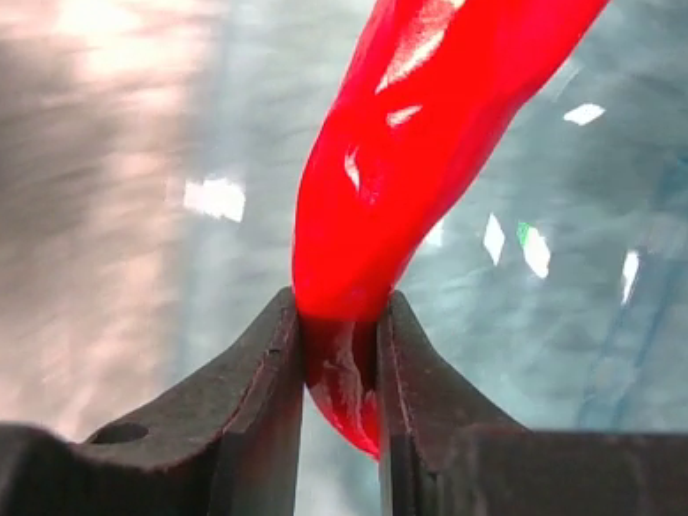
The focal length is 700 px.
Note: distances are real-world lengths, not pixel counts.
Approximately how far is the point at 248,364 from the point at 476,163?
44 millimetres

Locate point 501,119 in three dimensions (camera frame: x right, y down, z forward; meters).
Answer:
(0.022, -0.019, 0.096)

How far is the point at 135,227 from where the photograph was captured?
0.294m

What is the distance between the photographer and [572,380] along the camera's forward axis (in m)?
0.249

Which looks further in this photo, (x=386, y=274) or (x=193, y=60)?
(x=193, y=60)

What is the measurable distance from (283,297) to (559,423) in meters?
0.159

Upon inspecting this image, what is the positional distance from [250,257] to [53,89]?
0.108 meters

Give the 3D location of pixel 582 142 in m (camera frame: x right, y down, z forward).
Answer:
(0.077, -0.038, 0.221)

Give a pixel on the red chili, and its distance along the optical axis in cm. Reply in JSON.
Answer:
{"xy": [496, 29], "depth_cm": 8.6}

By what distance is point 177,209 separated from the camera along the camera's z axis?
0.930ft

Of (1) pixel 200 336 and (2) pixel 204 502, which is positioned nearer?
(2) pixel 204 502

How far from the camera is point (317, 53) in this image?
0.794 ft

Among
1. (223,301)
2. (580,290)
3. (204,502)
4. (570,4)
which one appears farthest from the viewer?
(223,301)

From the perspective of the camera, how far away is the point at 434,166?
99 mm

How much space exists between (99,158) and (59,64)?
1.60 inches

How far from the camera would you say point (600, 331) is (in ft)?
0.785

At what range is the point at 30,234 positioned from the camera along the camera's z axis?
31.5 cm

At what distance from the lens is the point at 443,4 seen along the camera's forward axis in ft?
0.284
